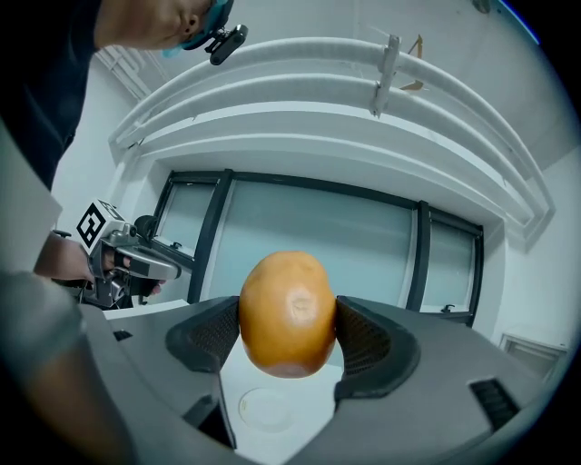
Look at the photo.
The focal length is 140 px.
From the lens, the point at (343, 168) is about 83 centimeters away.
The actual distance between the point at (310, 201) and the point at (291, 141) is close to 47 centimeters.
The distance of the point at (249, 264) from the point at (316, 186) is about 82 centimeters.
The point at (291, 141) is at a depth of 82 centimeters.
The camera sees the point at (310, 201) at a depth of 108 centimeters.
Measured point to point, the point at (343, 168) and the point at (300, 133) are 38 centimeters apart.
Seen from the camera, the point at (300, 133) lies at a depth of 83 centimeters.
